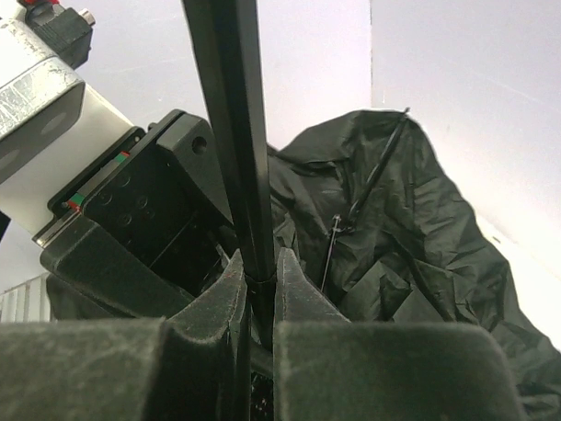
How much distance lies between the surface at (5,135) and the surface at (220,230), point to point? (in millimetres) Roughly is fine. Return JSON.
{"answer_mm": 106}
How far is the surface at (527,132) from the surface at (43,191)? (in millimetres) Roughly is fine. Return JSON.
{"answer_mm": 540}
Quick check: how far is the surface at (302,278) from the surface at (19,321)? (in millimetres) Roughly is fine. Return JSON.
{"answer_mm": 745}
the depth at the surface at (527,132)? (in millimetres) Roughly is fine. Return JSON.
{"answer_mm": 468}
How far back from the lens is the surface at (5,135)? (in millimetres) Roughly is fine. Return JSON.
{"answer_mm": 90}
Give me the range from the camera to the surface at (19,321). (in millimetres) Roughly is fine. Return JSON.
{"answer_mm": 651}
